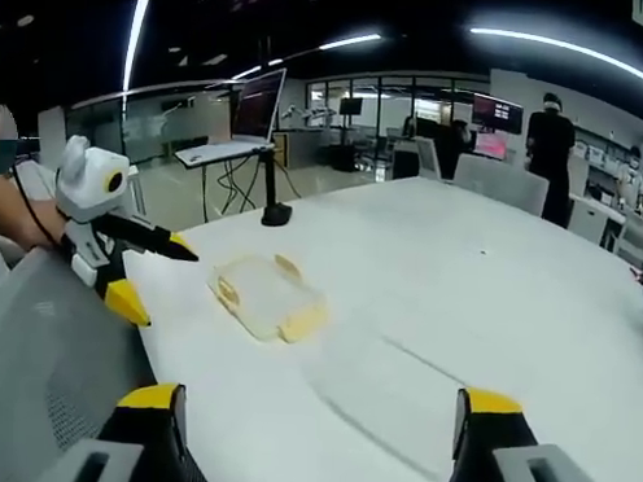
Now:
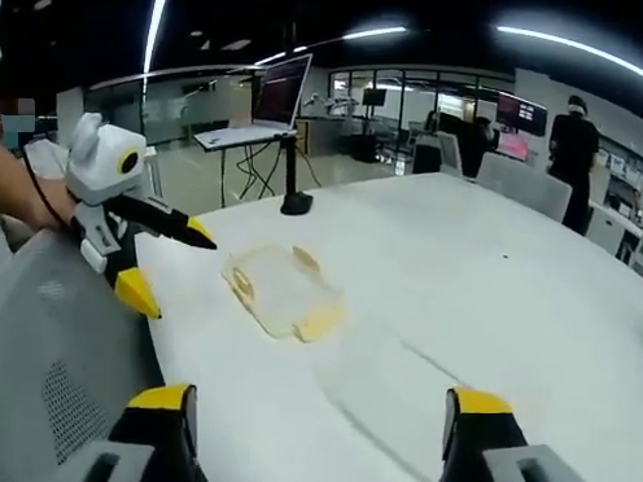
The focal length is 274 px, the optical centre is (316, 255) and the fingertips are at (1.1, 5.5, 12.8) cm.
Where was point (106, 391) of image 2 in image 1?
[103, 399]
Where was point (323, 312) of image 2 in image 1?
[305, 313]
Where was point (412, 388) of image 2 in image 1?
[398, 381]
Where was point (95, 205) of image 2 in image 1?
[84, 223]
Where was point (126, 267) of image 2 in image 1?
[115, 279]
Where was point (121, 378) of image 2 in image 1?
[115, 385]
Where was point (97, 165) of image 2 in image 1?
[86, 184]
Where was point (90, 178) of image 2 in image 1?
[79, 196]
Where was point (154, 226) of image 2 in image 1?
[139, 242]
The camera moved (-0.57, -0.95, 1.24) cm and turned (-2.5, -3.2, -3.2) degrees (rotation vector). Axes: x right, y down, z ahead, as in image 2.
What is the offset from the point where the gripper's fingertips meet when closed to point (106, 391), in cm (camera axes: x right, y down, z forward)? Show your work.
Match in image 1: (103, 399)
Lens distortion: large, but it has little effect on this depth
Without the rotation = (103, 399) rotated by (2.5, 3.2, 3.2) degrees = (124, 368)
Parallax in y = 368 - 391 = -23 px
Pixels from centre = 368 - 255 = 113 px
Depth = (focal length * move down - pixels from centre * move ahead) / parallax = (274 * (-0.95) - 113 * 1.24) / (-23) = (-260.3 - 140.12) / (-23) = -400.42 / (-23) = 17.4 cm
Right of the camera: about -19.5 cm
Down from the camera: about 12.6 cm
From the fingertips = (right, down, depth) - fingertips = (-19.5, 12.6, 17.4) - (1.1, 5.5, 12.8) = (-20.6, 7.1, 4.6) cm
Would closing now pinch that exact spot? no
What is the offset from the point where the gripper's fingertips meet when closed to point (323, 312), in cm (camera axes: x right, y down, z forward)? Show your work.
Match in image 1: (305, 313)
Lens distortion: too large to triangulate
Estimated depth: about 31.9 cm
Right of the camera = (x - centre x) * depth / focal length = (323 - 316) * 31.9 / 274 = 0.8 cm
Down from the camera = (y - centre y) * depth / focal length = (312 - 255) * 31.9 / 274 = 6.6 cm
From the fingertips = (right, down, depth) - fingertips = (0.8, 6.6, 31.9) - (1.1, 5.5, 12.8) = (-0.3, 1.1, 19.1) cm
Would closing now pinch that exact spot? no
